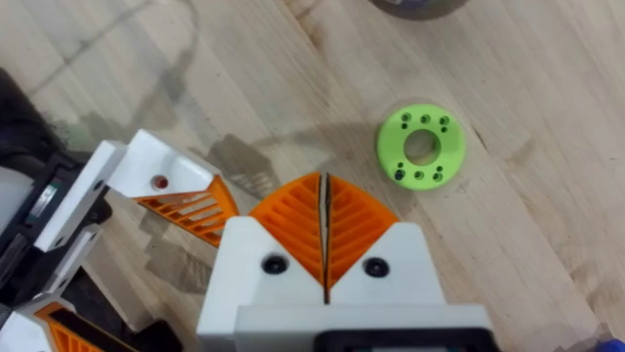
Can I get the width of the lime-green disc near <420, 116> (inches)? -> 3.5 in
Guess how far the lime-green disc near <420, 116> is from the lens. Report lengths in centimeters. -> 36.0 cm
